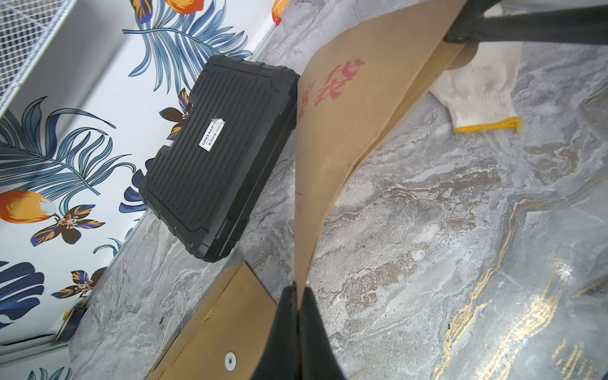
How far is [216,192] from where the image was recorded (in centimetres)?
37.8

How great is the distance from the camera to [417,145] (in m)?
0.335

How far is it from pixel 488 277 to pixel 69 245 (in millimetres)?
807

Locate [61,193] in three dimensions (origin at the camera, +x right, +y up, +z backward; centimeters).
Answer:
(-49.0, -2.7, -43.7)

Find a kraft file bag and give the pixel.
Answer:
(345, 108)

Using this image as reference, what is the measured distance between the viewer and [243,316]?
373 mm

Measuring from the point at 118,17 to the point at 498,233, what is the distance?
2.155ft

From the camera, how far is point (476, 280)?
10.43 inches

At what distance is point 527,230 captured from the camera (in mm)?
258

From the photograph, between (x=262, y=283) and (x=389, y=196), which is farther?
(x=262, y=283)

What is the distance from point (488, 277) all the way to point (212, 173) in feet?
1.419

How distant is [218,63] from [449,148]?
0.486 meters

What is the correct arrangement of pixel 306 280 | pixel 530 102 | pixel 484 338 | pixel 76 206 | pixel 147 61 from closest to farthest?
pixel 306 280 → pixel 484 338 → pixel 530 102 → pixel 147 61 → pixel 76 206

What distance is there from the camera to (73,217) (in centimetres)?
47.5

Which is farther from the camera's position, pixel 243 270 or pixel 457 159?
pixel 243 270

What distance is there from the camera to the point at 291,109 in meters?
0.397

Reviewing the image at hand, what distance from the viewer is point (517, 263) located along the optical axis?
0.254 meters

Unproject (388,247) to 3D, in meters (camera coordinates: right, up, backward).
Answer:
(0.132, -0.093, -0.313)
